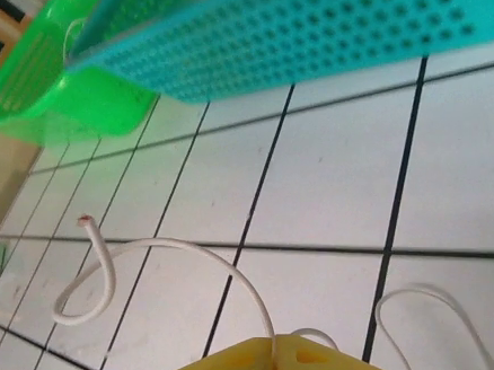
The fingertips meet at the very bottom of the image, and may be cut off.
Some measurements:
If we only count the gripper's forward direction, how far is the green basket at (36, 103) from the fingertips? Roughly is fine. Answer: Around 0.32 metres to go.
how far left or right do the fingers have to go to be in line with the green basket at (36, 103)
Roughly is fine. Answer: Best guess: 0.20 metres to the left.
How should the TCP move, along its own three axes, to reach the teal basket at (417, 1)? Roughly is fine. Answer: It's 0.07 metres to the right, 0.06 metres up and 0.15 metres forward in the gripper's frame.
